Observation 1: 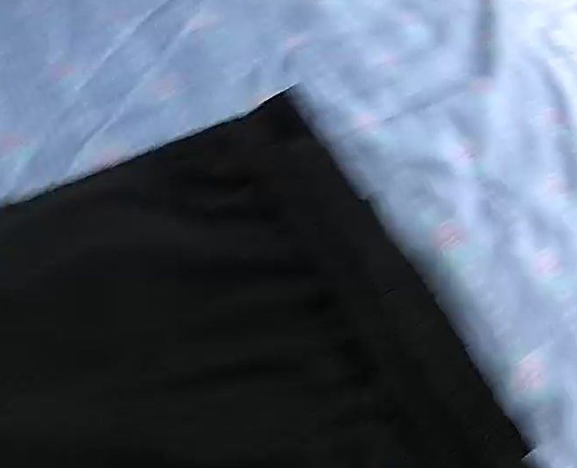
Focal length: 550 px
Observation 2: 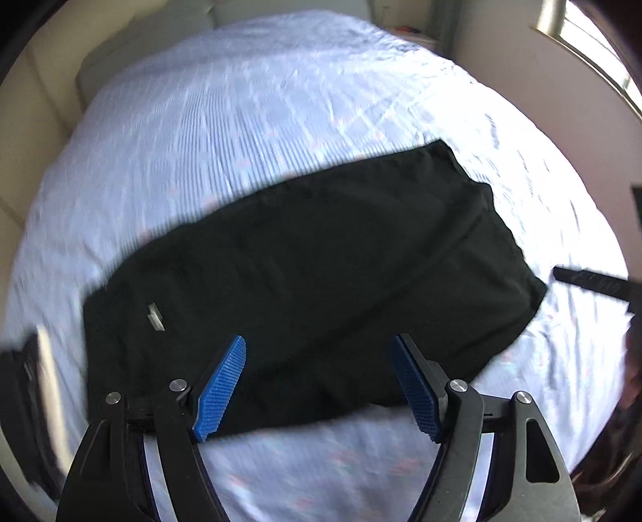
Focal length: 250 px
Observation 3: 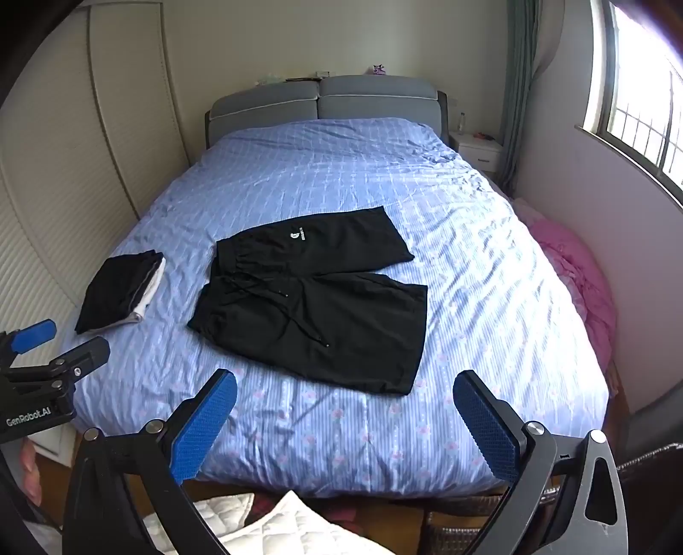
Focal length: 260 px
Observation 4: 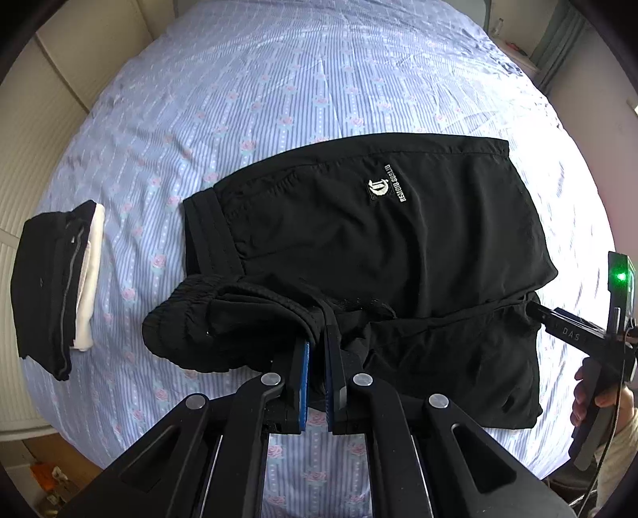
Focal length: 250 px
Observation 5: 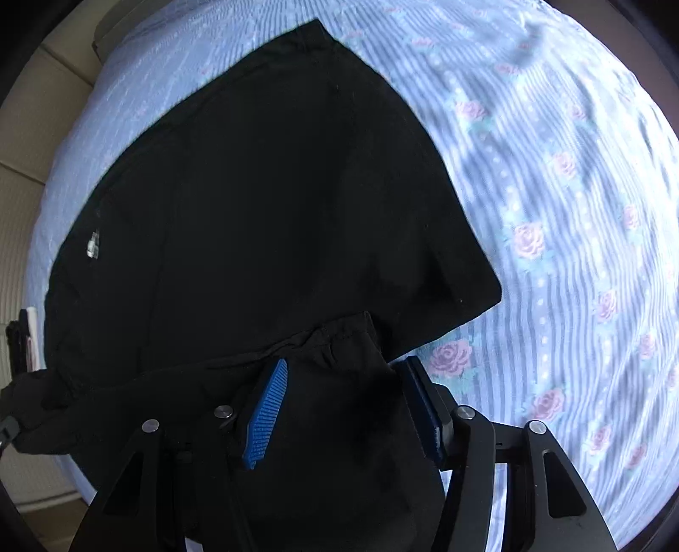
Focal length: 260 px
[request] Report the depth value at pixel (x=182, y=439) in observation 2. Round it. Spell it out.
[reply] Two inches
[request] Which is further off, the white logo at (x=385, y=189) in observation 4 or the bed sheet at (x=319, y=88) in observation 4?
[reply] The bed sheet
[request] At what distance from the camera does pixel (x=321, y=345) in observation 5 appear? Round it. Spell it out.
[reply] Five inches
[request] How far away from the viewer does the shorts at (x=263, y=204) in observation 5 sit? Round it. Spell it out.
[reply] Five inches
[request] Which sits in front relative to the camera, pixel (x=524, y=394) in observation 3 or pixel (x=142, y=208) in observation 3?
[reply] Pixel (x=524, y=394) in observation 3
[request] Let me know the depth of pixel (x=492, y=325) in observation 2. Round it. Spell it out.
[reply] Eight inches
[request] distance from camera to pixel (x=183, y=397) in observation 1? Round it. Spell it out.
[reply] Nine inches
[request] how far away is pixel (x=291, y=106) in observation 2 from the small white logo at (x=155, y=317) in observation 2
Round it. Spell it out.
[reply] Sixteen inches
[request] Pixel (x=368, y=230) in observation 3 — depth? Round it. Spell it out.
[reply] Twenty-nine inches
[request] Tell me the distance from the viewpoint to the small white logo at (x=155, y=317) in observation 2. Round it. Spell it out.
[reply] Eight inches
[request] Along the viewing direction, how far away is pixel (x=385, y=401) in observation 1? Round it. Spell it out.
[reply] Nine inches
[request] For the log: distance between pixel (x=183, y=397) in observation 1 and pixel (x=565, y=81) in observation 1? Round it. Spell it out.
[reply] Sixteen inches
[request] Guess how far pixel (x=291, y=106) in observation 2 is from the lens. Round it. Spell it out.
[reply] Fifteen inches
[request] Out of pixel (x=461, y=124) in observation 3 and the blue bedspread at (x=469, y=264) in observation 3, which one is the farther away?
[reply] Pixel (x=461, y=124) in observation 3
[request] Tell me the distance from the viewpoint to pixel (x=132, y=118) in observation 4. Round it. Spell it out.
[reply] Fourteen inches
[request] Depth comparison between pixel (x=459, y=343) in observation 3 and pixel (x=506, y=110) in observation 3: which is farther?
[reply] Pixel (x=506, y=110) in observation 3
